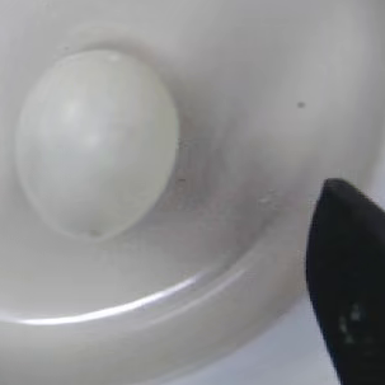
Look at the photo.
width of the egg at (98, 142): 6 cm
